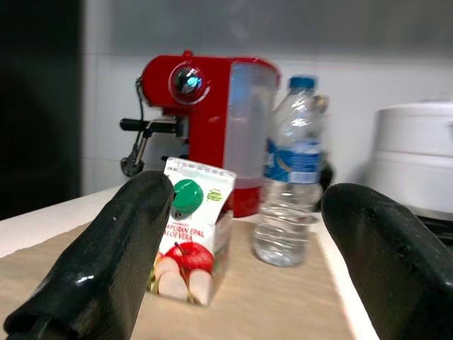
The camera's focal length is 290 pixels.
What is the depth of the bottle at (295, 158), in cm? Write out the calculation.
True size ≈ 20.7 cm
Edges: (280, 266), (307, 76)
Size in pixels = √((307 − 280)² + (266 − 76)²) = 192 px
Depth = focal length × true size ÷ size in pixels = 290 × 20.7 ÷ 192 = 31.3 cm
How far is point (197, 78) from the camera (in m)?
0.466
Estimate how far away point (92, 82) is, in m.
0.773
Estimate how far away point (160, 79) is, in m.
0.487
